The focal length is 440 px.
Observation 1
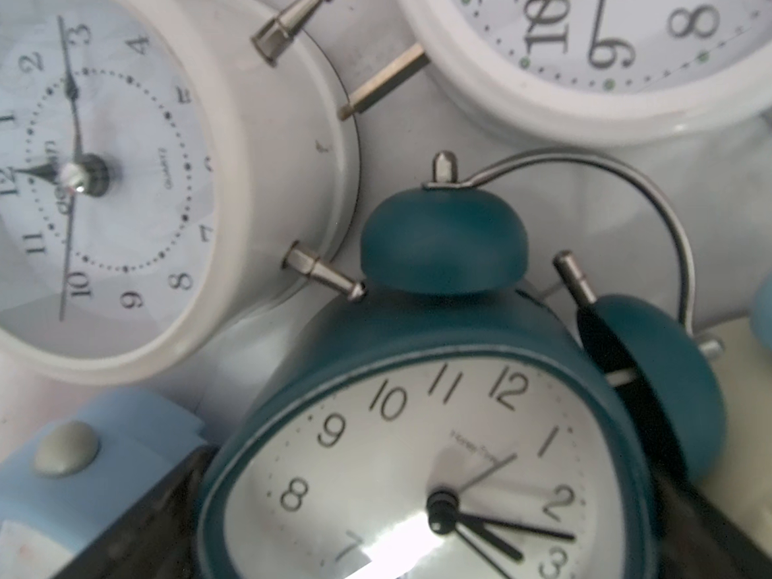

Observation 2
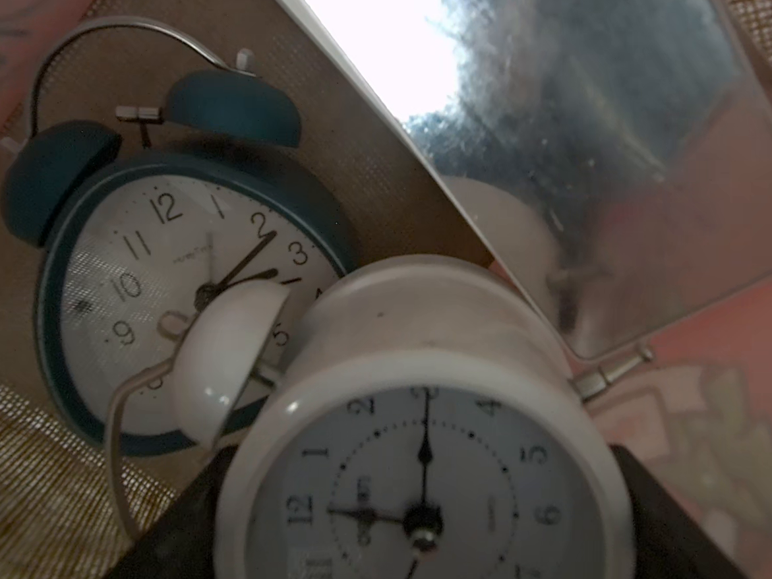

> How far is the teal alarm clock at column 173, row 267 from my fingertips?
8.5 centimetres
